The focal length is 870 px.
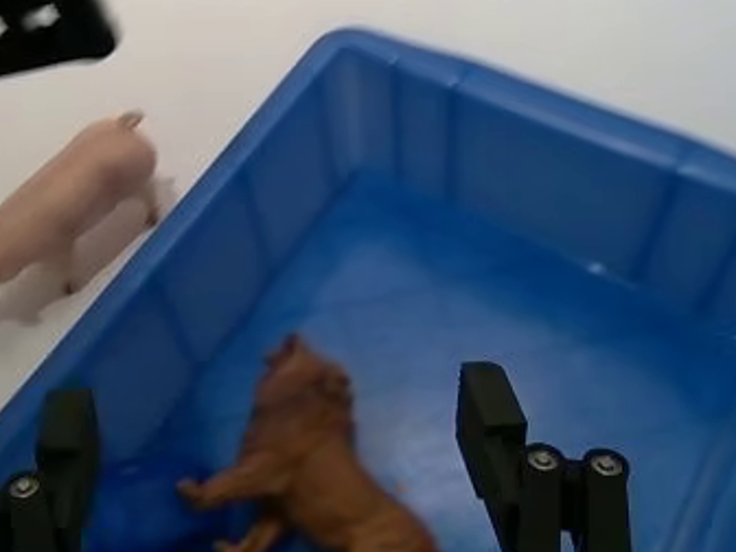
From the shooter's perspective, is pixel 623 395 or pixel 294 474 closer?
pixel 294 474

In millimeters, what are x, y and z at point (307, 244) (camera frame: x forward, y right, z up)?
(346, -24, 13)

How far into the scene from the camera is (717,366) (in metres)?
0.31

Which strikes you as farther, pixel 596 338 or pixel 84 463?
pixel 596 338

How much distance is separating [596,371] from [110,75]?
0.860 feet

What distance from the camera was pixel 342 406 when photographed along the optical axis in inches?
11.62

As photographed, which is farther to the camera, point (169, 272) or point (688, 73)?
point (688, 73)

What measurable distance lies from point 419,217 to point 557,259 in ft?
0.18

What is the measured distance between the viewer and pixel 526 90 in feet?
0.95

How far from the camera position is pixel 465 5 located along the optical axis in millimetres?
410

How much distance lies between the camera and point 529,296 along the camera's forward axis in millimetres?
331

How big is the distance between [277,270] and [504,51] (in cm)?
15.1

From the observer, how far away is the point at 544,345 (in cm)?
32.2

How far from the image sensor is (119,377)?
27.6 cm

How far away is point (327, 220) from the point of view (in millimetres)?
350

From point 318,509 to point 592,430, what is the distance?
0.10m

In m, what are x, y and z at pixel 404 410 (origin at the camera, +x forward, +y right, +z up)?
(0.314, 0.012, -0.047)

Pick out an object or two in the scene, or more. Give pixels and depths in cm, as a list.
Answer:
- box (585,132): 28.1 cm
